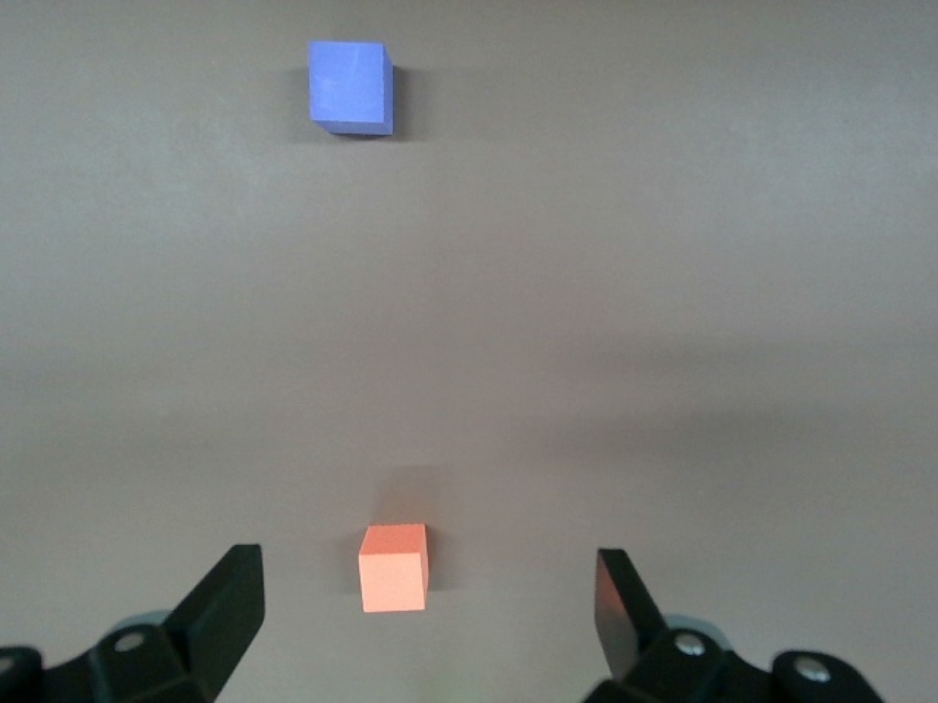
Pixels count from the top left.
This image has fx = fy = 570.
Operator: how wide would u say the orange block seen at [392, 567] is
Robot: Approx. 6.6 centimetres
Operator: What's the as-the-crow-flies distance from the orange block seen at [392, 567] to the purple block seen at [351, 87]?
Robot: Approx. 43.0 centimetres
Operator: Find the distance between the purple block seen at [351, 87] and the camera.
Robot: Approx. 45.0 centimetres
